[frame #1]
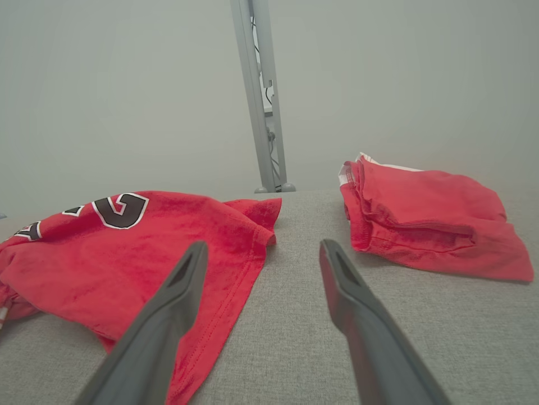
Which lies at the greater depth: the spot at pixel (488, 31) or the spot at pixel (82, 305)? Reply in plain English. In this photo, of the spot at pixel (488, 31) and the spot at pixel (82, 305), the more distant one is the spot at pixel (488, 31).
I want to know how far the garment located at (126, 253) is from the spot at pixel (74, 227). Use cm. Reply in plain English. In the real scene, the garment located at (126, 253) and the spot at pixel (74, 227) are separated by 6.4 cm, point to point.
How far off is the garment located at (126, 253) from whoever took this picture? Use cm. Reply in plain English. From where the picture was taken, the garment located at (126, 253) is about 24.4 cm away.
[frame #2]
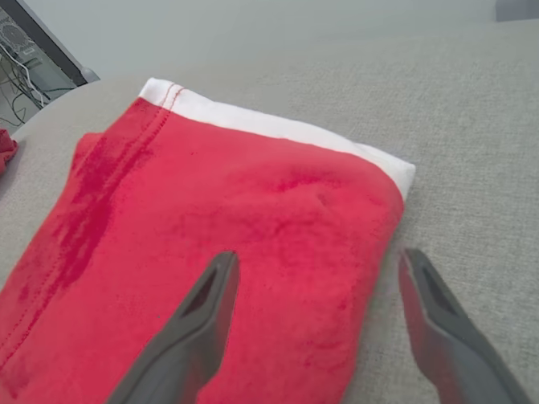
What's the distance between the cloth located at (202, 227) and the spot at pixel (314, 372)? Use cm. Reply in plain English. The Euclidean distance from the cloth located at (202, 227) to the spot at pixel (314, 372) measures 6.7 cm.
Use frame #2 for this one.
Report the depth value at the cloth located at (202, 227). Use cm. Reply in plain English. Seen from the camera, the cloth located at (202, 227) lies at a depth of 15.6 cm.
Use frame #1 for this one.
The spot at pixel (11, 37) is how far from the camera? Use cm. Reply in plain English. The spot at pixel (11, 37) lies at roughly 63.7 cm from the camera.
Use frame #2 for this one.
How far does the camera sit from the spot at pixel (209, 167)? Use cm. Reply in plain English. The distance between the lens and the spot at pixel (209, 167) is 17.2 cm.
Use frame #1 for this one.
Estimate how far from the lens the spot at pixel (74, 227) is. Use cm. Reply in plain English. The spot at pixel (74, 227) has a depth from the camera of 25.7 cm.
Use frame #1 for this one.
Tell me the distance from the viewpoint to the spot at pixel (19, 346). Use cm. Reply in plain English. Relative to the camera, the spot at pixel (19, 346) sits at a depth of 22.6 cm.
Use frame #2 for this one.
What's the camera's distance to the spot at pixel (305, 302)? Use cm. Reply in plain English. From the lens, the spot at pixel (305, 302) is about 13.0 cm away.
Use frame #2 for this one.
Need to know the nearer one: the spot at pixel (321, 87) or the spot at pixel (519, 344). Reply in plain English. The nearer to the camera, of the spot at pixel (321, 87) and the spot at pixel (519, 344), is the spot at pixel (519, 344).
